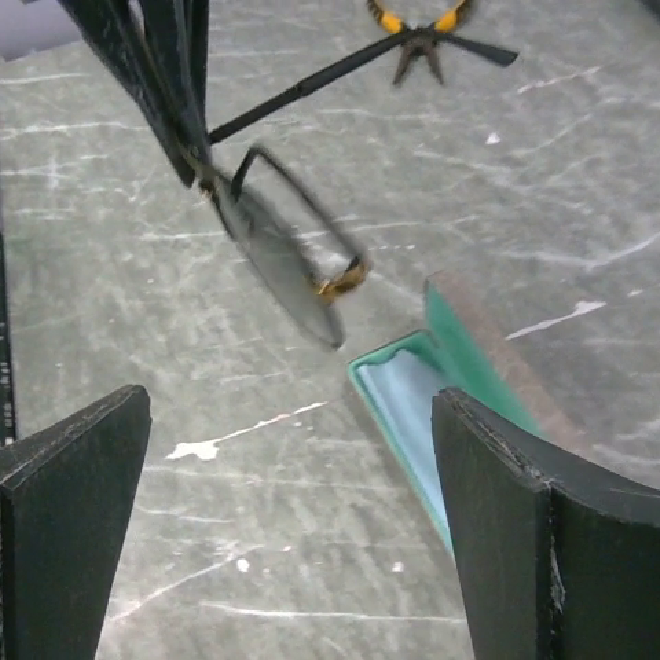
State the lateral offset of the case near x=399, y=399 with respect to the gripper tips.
right 6.3 cm
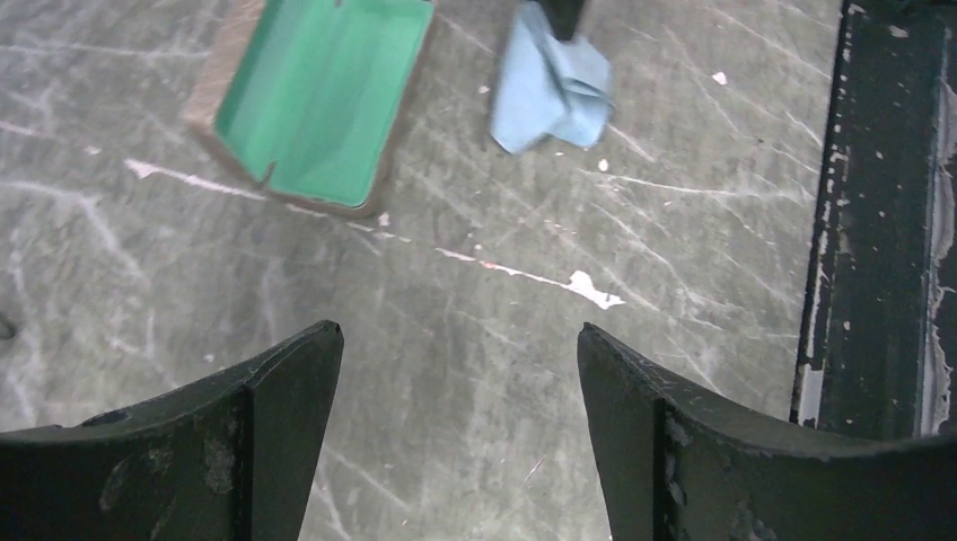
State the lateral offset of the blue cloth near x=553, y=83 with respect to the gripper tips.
right 5.1 cm
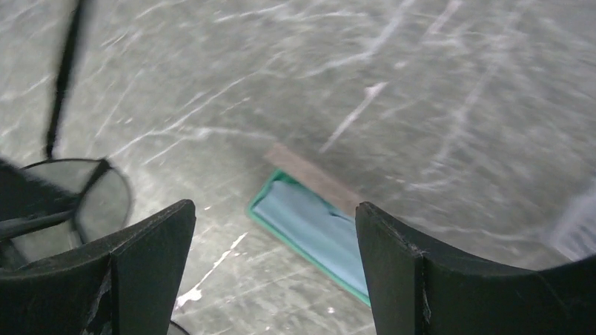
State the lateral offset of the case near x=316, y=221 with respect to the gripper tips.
right 3.5 cm
